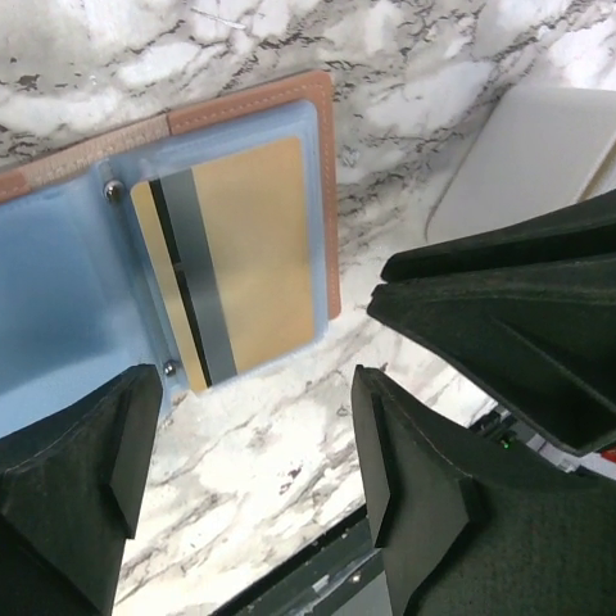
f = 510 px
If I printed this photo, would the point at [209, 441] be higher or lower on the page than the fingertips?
Lower.
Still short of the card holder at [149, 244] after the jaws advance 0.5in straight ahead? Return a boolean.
True
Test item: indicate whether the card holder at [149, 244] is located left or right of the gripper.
Left.
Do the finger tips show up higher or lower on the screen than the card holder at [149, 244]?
Lower.
